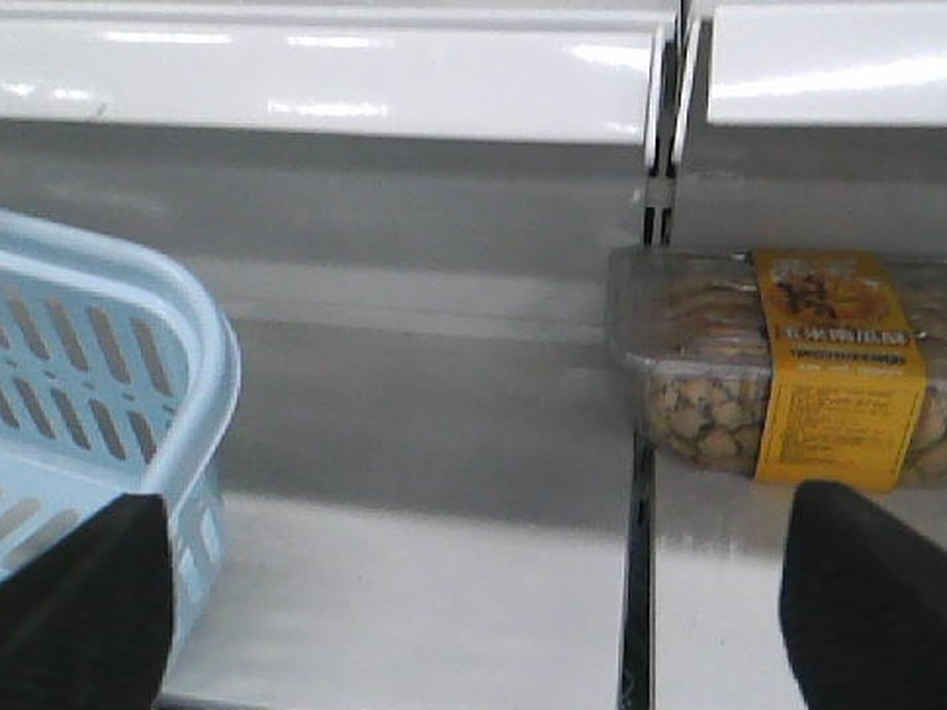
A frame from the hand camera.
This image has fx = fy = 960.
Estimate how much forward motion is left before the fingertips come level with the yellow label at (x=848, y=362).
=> Roughly 35.3 cm ahead of the tips.
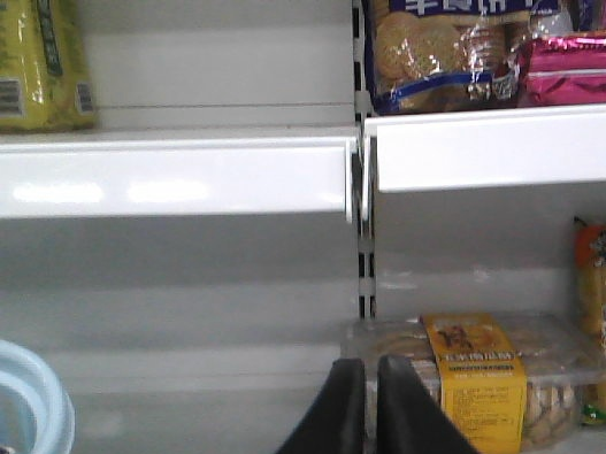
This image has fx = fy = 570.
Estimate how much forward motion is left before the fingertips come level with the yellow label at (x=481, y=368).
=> Roughly 32.9 cm ahead of the tips.
